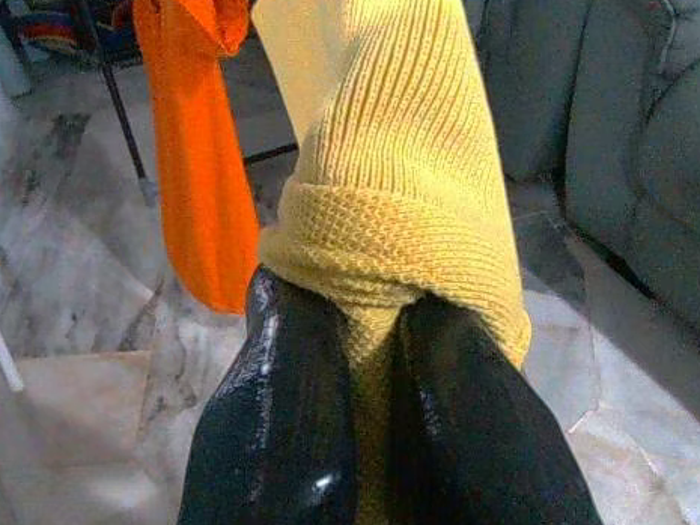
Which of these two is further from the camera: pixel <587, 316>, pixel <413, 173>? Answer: pixel <587, 316>
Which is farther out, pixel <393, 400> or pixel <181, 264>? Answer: pixel <181, 264>
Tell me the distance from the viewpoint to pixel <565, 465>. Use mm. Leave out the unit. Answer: 63
